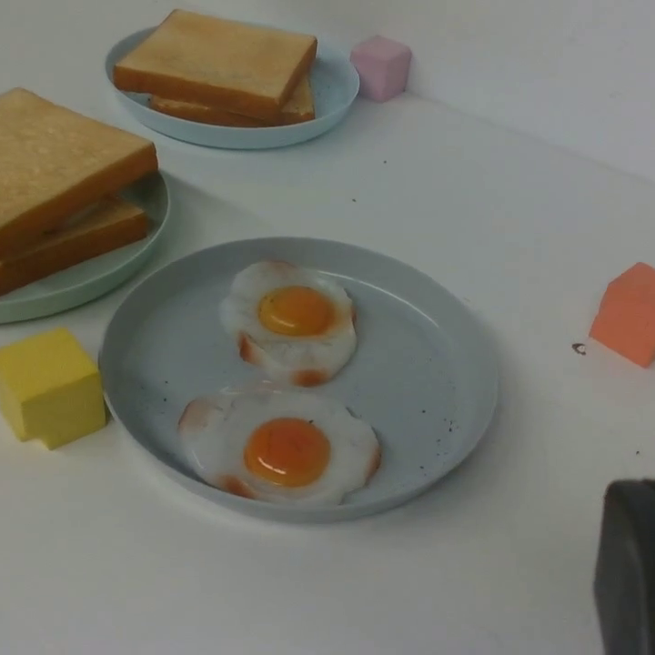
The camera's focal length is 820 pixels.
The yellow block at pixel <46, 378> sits 339 millimeters from the camera.
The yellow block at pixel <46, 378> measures 44 millimeters across.
